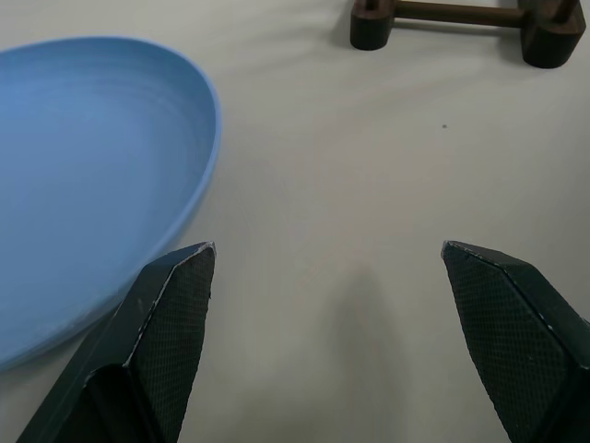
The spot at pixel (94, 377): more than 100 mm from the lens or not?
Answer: no
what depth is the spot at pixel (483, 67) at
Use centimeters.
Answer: approx. 21.1 cm
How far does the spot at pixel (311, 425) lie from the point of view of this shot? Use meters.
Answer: approx. 0.104 m
